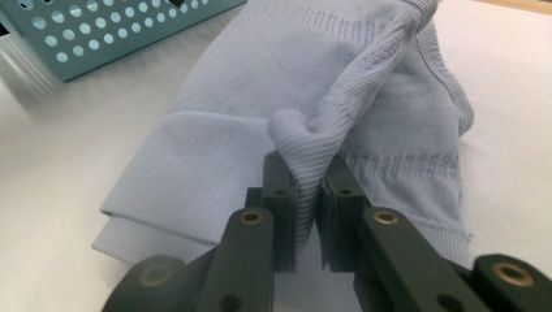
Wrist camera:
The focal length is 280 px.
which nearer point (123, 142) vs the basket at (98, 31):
Point (123, 142)
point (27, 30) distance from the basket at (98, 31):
5.2 centimetres
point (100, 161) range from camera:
19.7 centimetres
